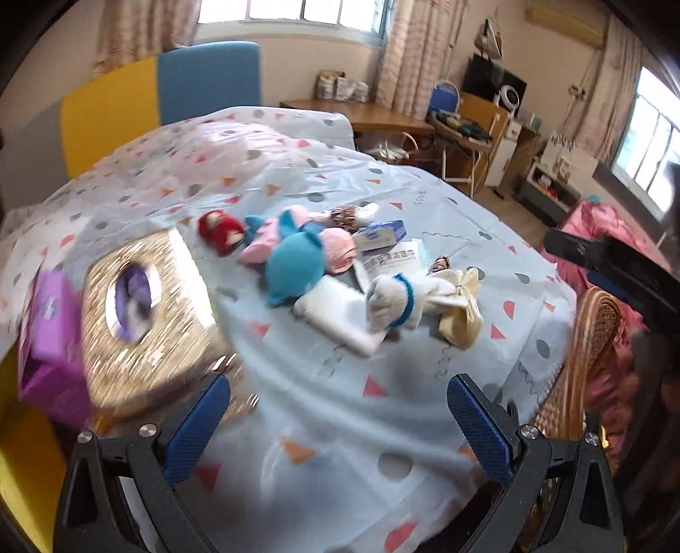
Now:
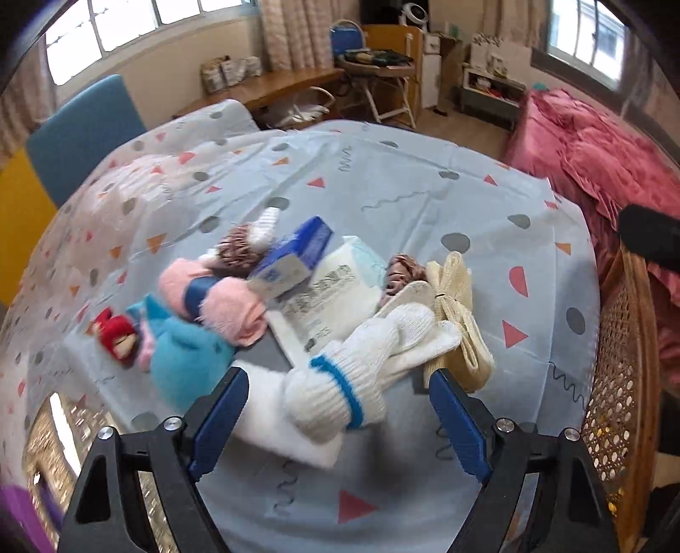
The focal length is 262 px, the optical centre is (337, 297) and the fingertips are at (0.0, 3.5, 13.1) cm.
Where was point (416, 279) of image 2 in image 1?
[449, 272]
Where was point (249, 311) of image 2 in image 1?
[348, 250]
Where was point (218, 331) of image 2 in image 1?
[326, 253]
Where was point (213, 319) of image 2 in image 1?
[324, 245]
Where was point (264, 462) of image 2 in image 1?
[319, 342]
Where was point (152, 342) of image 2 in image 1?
[274, 238]
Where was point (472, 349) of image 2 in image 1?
[472, 312]
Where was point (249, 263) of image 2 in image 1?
[349, 229]
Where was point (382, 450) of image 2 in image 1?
[402, 360]
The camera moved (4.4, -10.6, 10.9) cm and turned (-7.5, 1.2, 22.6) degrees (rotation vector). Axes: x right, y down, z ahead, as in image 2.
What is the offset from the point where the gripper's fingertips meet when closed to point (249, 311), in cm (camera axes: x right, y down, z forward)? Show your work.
In image 1: (348, 250)
Lens distortion: small
Without the rotation = (348, 250) rotated by (7.5, -1.2, -22.6) degrees = (317, 215)
Shift in y = 215 − 311 = -96 px
Pixels from centre = 215 − 297 = -82 px
Depth = (focal length × move down − pixels from centre × move ahead) / shift = (262 × (-10.6) − (-82) × 10.9) / (-96) = (-2777.2 − (-893.8)) / (-96) = -1883.4 / (-96) = 19.6 cm
Right of the camera ≈ -6.9 cm
Down from the camera ≈ 1.1 cm
From the fingertips = (right, down, depth) − fingertips = (-6.9, 1.1, 19.6) − (0.0, 3.5, 13.1) = (-6.9, -2.4, 6.5) cm
Between the fingers? no
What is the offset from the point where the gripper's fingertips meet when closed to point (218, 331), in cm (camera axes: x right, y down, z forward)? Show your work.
In image 1: (326, 253)
Lens distortion: small
Without the rotation = (326, 253) rotated by (7.5, -1.2, -22.6) degrees = (297, 227)
Shift in y = 227 − 331 = -104 px
Pixels from centre = 227 − 297 = -70 px
Depth = (focal length × move down − pixels from centre × move ahead) / shift = (262 × (-10.6) − (-70) × 10.9) / (-104) = (-2777.2 − (-763)) / (-104) = -2014.2 / (-104) = 19.4 cm
Right of the camera ≈ -9.6 cm
Down from the camera ≈ 2.7 cm
From the fingertips = (right, down, depth) − fingertips = (-9.6, 2.7, 19.4) − (0.0, 3.5, 13.1) = (-9.6, -0.8, 6.3) cm
Between the fingers? no
